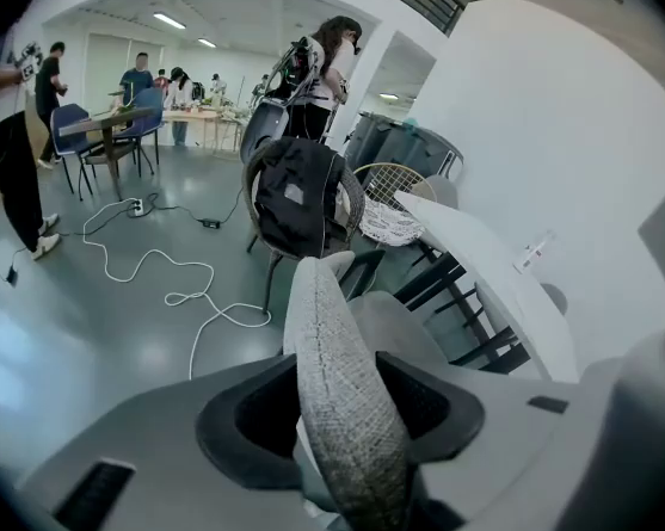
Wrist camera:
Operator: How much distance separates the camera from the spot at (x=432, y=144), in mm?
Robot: Its depth is about 1101 mm.
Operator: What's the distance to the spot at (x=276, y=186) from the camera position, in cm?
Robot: Around 64.9 cm.
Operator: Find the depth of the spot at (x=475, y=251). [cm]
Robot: The depth is 35.7 cm.
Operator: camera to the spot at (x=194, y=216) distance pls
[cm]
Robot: I'd say 109.8 cm.
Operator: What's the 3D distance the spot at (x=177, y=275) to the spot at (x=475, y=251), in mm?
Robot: 1243 mm
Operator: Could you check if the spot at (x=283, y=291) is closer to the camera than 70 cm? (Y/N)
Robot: N
